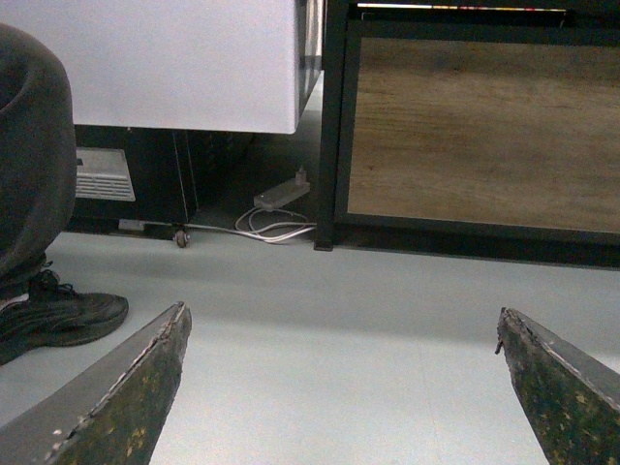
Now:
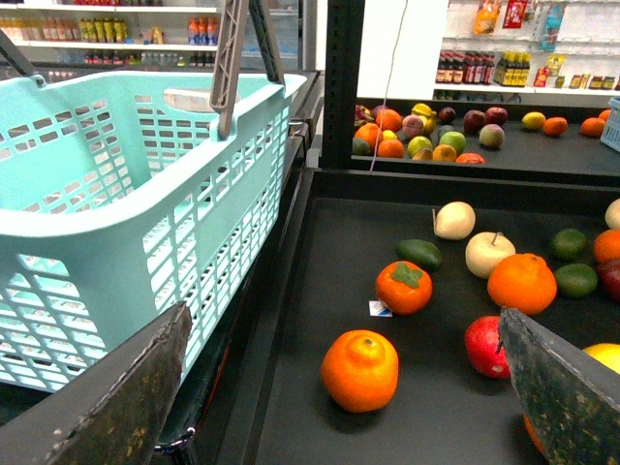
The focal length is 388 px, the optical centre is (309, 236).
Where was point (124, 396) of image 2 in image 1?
on the gripper
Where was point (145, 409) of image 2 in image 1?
on the gripper
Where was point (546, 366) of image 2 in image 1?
on the gripper
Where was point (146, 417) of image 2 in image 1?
on the gripper
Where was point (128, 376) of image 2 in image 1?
on the gripper
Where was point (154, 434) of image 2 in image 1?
on the gripper
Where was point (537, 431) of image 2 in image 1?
on the gripper
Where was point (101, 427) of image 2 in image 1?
on the gripper
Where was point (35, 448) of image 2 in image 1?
on the gripper
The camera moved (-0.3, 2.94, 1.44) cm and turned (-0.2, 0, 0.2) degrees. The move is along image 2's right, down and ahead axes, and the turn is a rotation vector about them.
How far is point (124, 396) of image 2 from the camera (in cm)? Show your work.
Same point in image 1: it moves with the camera, so can't triangulate
Depth by eye ≈ 7.0 cm
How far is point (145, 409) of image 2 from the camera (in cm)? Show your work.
Same point in image 1: it moves with the camera, so can't triangulate
Depth by eye ≈ 7.9 cm
